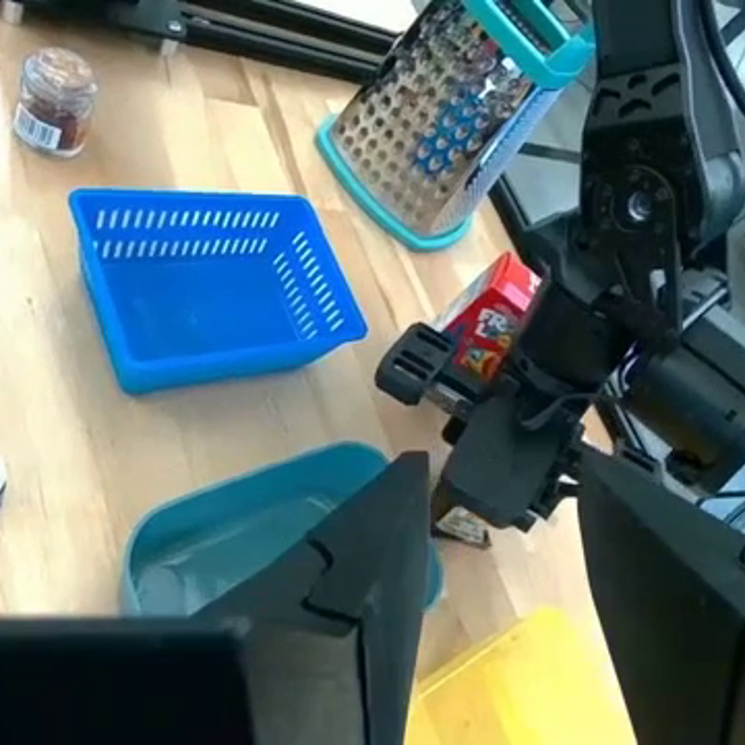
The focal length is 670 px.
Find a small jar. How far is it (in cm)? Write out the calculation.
Location: (58, 83)
Opposite edges: (47, 152), (64, 50)
Size in the image = √((64 - 47)² + (152 - 50)²) = 103 px
Physical size ≈ 6.2 cm
Depth = focal length · physical size / size in the image = 670 · 6.2 / 103 = 40.3 cm
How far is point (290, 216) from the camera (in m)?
0.459
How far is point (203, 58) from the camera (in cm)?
55.7
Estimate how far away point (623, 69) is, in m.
0.282
